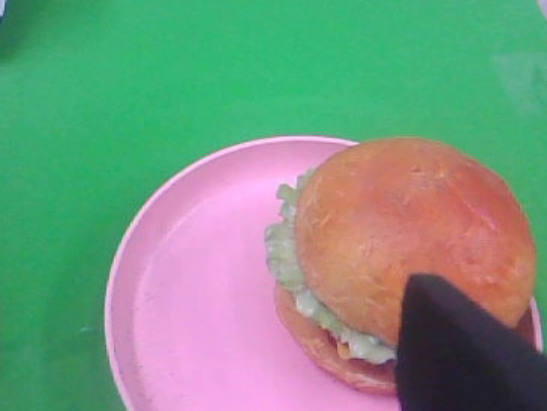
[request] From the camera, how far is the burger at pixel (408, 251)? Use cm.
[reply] 32.0 cm
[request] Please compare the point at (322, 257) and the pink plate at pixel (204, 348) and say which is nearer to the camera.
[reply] the point at (322, 257)
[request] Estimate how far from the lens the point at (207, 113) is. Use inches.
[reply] 19.2 in
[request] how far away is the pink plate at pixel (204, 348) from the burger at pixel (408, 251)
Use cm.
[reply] 12.5 cm
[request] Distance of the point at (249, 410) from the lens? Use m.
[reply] 0.371 m
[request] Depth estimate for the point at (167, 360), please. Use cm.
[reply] 38.3 cm
